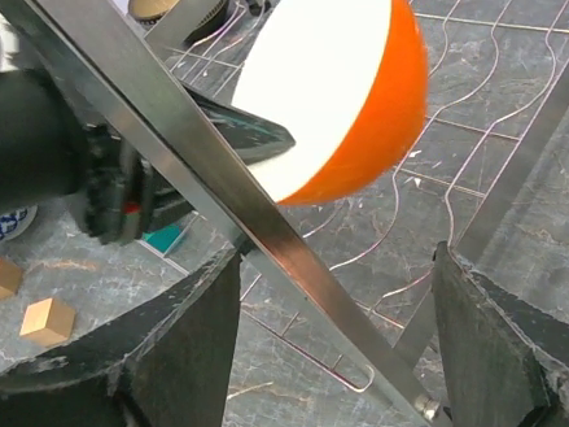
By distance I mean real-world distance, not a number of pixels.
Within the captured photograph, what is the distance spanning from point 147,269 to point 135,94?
374 mm

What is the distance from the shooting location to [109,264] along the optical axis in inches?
18.75

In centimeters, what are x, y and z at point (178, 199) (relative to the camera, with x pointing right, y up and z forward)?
(-4.7, 0.7, 25.9)

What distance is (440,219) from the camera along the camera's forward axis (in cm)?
34.7

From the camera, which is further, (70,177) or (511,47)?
(511,47)

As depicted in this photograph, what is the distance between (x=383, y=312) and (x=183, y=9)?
0.379 meters

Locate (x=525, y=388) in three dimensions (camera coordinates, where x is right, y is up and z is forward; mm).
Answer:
(32, -24, 73)

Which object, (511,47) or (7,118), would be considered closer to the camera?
(7,118)

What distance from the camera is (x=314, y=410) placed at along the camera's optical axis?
31.9 centimetres

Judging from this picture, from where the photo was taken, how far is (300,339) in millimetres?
350

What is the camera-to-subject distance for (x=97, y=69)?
0.286 ft

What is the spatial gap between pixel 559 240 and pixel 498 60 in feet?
0.522

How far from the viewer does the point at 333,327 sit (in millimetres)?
159

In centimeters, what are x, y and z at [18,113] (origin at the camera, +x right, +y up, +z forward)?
(-10.0, 3.8, 22.1)

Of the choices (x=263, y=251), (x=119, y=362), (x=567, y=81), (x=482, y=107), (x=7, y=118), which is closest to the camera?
(x=119, y=362)

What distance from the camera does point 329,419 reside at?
0.313 metres

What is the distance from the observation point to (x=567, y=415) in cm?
5.9

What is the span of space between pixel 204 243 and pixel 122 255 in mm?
81

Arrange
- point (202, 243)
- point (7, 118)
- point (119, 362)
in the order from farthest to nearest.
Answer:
point (202, 243) → point (7, 118) → point (119, 362)

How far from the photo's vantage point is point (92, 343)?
0.292 feet

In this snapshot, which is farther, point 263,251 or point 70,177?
point 70,177

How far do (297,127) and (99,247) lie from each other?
277 millimetres

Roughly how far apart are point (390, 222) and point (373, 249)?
0.85 inches
